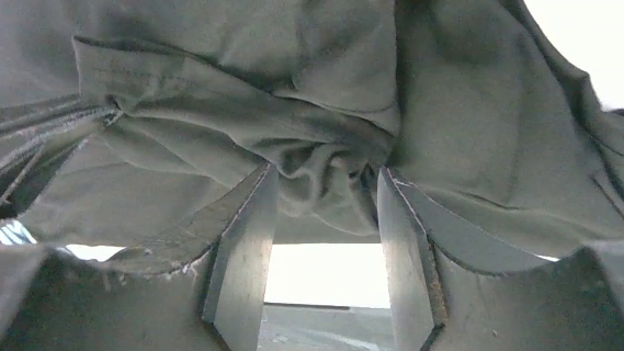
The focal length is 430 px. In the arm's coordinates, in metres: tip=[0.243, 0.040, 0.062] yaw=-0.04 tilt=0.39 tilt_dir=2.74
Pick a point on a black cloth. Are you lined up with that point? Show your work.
Black cloth: at (317, 17)
Spot straight below the gripper: (361, 108)
Offset right in the image ≈ -0.022 m
Offset up in the image ≈ 0.032 m
Image right, in the arm's axes = (cos(yaw), sin(yaw)) = (cos(-0.04), sin(-0.04)) = (0.999, -0.040)
Image up, in the arm's axes = (-sin(yaw), cos(yaw)) = (0.040, 0.999)
Move = offset right * image right + offset up * image up = -0.022 * (0.999, -0.040) + 0.032 * (0.040, 0.999) = (-0.021, 0.033) m
New position = tip + move = (0.243, 0.040) + (-0.021, 0.033) = (0.222, 0.073) m
Distance to move = sqrt((-0.021)^2 + 0.033^2) = 0.039 m
Lined up (within 0.02 m)? 0.039 >= 0.02, so no
